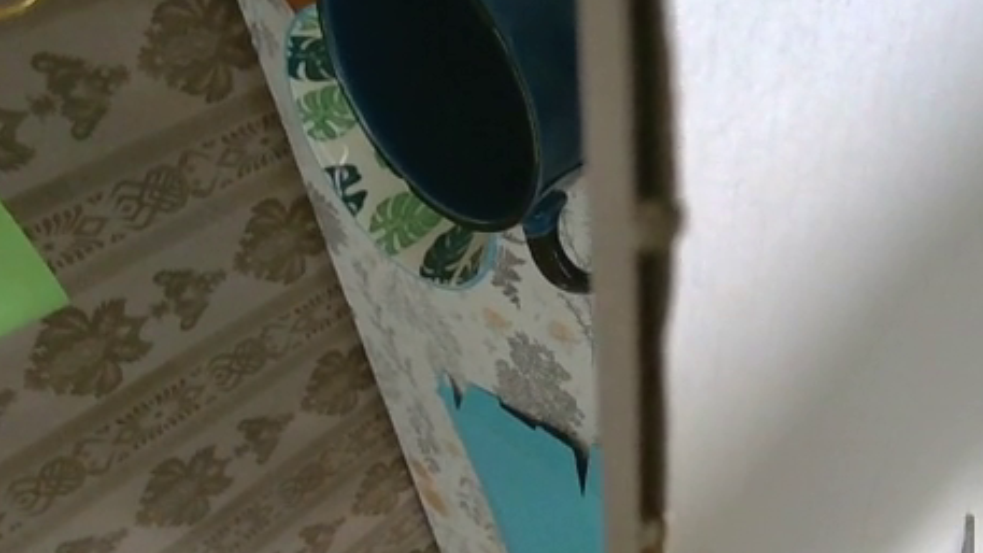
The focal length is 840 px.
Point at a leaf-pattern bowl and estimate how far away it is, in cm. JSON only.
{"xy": [448, 254], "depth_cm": 36.5}
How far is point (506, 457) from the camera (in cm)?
55.5
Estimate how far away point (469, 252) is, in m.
0.353
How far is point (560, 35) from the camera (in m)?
0.201
